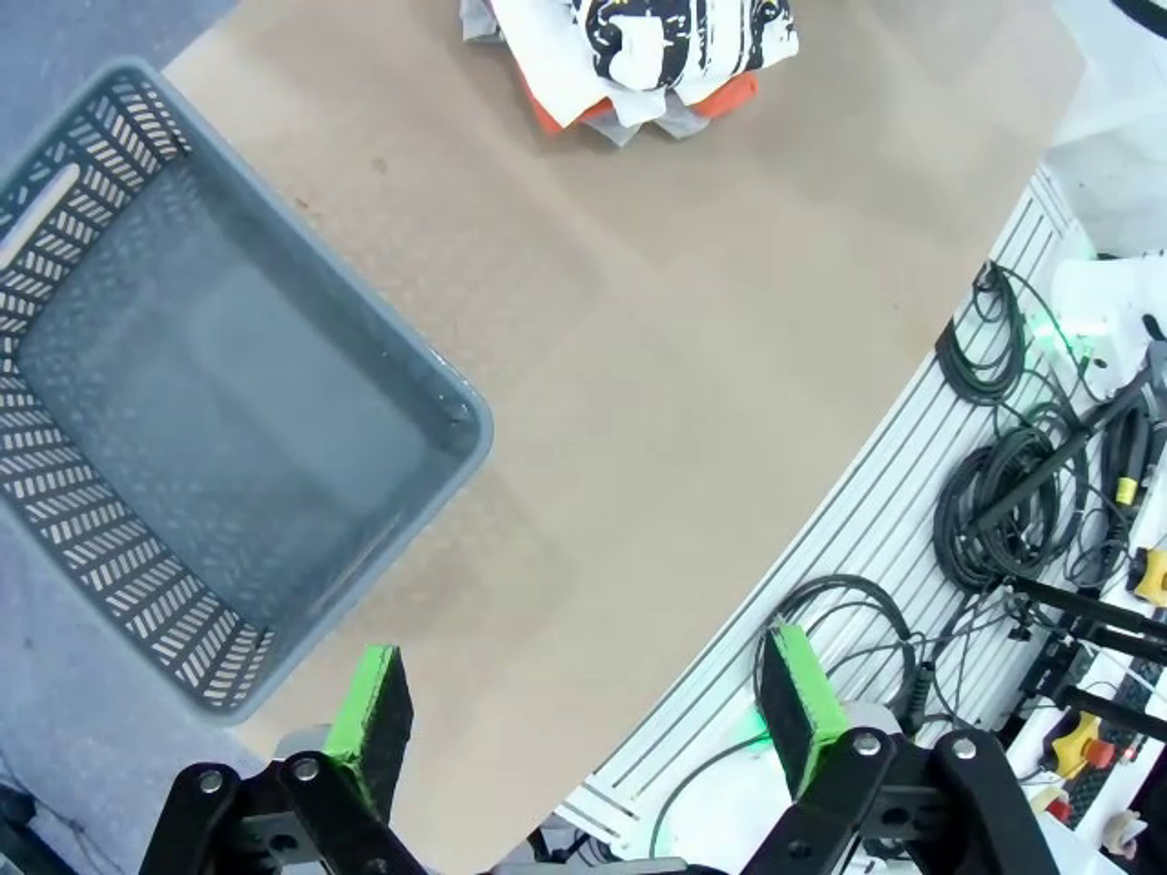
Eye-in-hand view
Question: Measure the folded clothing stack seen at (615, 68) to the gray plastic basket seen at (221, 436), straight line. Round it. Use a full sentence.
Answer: Between the folded clothing stack seen at (615, 68) and the gray plastic basket seen at (221, 436), the distance is 33 centimeters.

